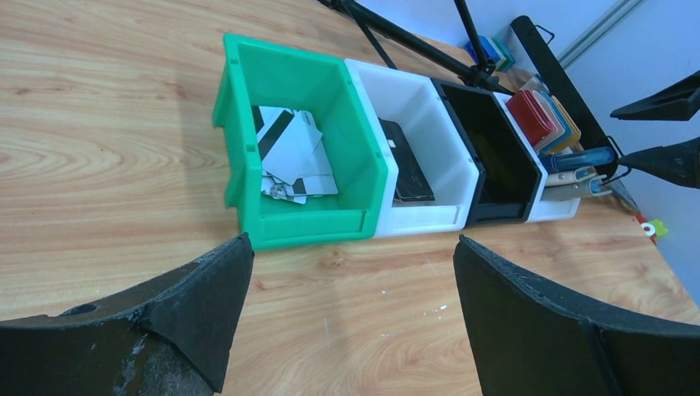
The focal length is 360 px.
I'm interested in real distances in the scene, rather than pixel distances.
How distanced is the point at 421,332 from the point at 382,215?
0.12m

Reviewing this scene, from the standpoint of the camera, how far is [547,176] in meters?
0.46

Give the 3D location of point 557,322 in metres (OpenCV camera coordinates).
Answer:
(0.043, 0.026, 0.075)

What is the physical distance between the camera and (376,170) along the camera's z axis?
307mm

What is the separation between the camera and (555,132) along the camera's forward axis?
46.7 cm

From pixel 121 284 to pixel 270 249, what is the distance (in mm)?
109

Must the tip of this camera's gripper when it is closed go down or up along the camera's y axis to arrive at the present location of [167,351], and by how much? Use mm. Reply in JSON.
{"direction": "down", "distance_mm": 17}

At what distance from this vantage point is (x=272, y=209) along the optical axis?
0.33 m

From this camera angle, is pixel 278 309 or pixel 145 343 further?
pixel 278 309

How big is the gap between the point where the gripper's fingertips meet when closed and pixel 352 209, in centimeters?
18.8

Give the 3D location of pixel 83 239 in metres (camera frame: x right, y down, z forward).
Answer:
(-0.190, 0.027, 0.245)

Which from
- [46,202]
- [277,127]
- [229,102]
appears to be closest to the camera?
[46,202]

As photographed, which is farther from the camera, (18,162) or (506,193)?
(506,193)

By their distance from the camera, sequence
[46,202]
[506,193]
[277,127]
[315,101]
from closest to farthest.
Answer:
[46,202], [277,127], [315,101], [506,193]

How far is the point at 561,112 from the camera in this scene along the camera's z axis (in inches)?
19.91

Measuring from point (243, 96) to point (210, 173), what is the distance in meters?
0.08

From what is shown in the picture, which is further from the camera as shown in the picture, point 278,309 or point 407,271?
point 407,271

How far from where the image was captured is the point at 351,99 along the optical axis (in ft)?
1.12

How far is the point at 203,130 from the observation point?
13.32 inches

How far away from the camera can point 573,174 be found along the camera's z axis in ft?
1.45

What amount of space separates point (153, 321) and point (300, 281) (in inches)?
9.20

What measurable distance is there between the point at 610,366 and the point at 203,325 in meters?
0.10

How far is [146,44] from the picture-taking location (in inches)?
14.17

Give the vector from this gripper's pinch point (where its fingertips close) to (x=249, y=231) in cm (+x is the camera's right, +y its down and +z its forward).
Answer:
(-7.7, 0.5, 11.3)

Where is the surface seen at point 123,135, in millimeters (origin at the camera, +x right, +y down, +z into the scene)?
(-197, -56, 298)

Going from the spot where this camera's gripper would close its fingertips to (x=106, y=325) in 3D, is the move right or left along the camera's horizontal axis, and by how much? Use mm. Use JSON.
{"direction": "left", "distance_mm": 42}

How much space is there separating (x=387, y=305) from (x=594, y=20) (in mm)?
849
